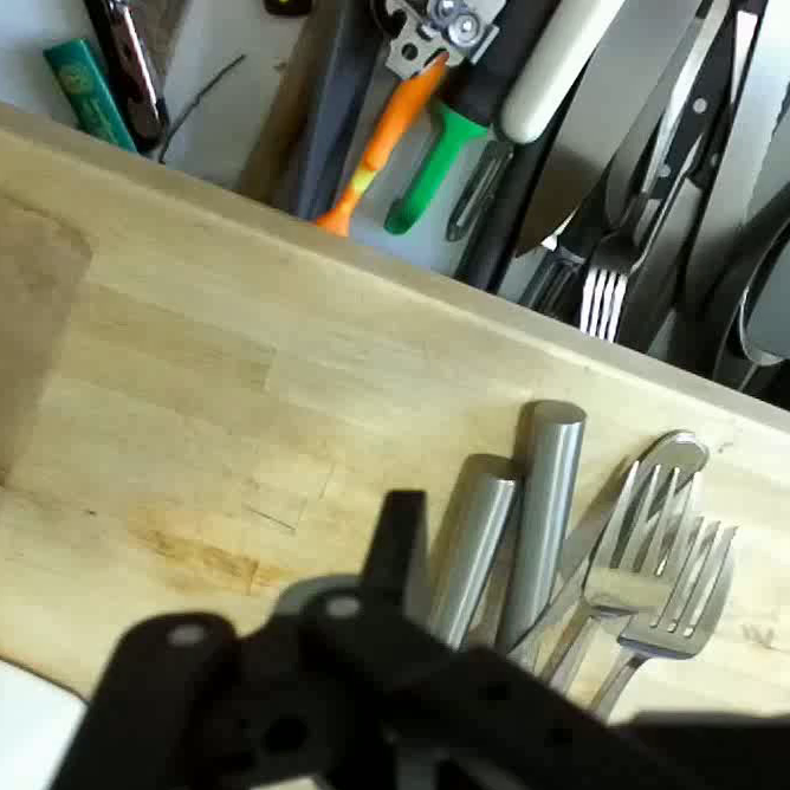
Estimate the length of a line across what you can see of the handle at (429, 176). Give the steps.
Real size: about 7.7 cm
Edge pixels: (398, 235), (462, 116)
Apparent size = sqrt((462 - 398)^2 + (235 - 116)^2) = 135 px
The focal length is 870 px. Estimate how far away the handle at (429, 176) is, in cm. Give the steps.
Depth = focal length * real size / apparent size = 870 * 7.7 / 135 = 49.6 cm
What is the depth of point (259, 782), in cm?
11.4
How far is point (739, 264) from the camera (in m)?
0.50
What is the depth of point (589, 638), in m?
0.44
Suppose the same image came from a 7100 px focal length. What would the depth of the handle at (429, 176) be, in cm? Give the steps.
Depth = focal length * real size / apparent size = 7100 * 7.7 / 135 = 405.0 cm
